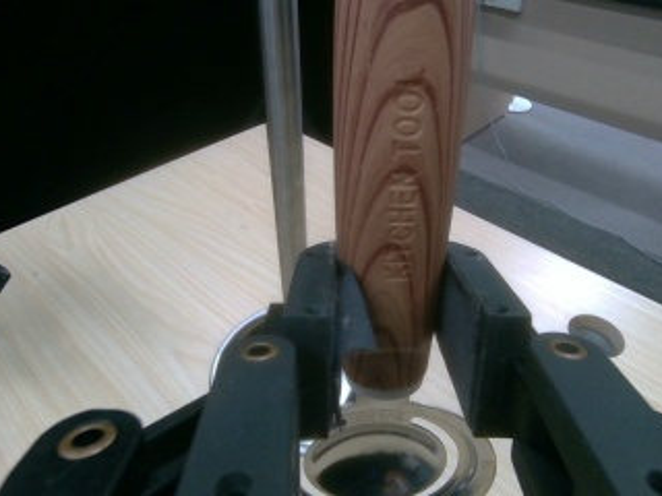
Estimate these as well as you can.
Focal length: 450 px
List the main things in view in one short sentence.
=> There is a black gripper, a wooden handle, a metal pole, a shiny round metal object and a light wood table.
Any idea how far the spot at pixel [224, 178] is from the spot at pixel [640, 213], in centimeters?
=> It's about 178.4 cm.
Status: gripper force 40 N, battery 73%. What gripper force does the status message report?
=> 40 N
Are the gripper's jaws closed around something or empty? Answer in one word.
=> Closed
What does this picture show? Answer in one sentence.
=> A black robotic gripper holds a wooden handle above a light wood table, with a shiny metal object beneath it and a metal pole behind.
